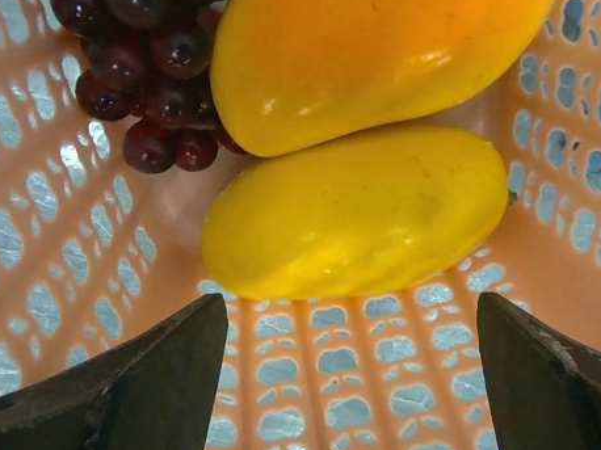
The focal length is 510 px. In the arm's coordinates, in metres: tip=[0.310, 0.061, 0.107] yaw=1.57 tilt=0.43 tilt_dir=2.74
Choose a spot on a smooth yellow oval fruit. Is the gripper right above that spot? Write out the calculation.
Smooth yellow oval fruit: pixel (370, 211)
Where the gripper would land: (334, 251)
Error right in the picture ≈ 0.013 m
Error up in the picture ≈ 0.013 m
Picture right, in the arm's axes = (cos(yaw), sin(yaw)) = (cos(1.57), sin(1.57)) = (0.001, 1.000)
Picture up, in the arm's axes = (-sin(yaw), cos(yaw)) = (-1.000, 0.001)
Move = error right × picture right + error up × picture up = 0.013 × (0.001, 1.000) + 0.013 × (-1.000, 0.001) = (-0.013, 0.013) m
Goal = tip + move = (0.310, 0.061) + (-0.013, 0.013) = (0.297, 0.074) m
Distance to move = √((-0.013)² + 0.013²) = 0.018 m
Lined up (within 0.02 m)? 0.018 < 0.02, so yes
